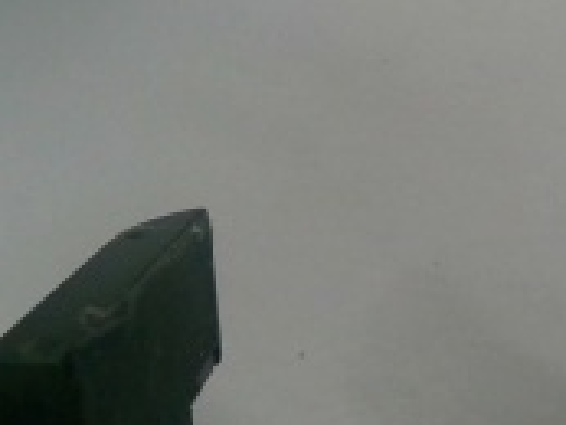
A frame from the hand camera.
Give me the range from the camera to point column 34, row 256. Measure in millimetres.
In this image, the depth of point column 34, row 256 is roughly 160 millimetres.
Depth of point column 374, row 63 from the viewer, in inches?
From the viewpoint of this photo, point column 374, row 63 is 6.9 inches away.
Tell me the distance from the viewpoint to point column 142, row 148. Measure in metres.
The camera sees point column 142, row 148 at a depth of 0.171 metres.
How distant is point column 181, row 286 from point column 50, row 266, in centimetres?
The straight-line distance between point column 50, row 266 and point column 181, row 286 is 7.6 centimetres.
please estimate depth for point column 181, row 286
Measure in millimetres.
The estimated depth of point column 181, row 286 from the camera is 91 millimetres.
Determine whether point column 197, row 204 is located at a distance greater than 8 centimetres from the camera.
yes
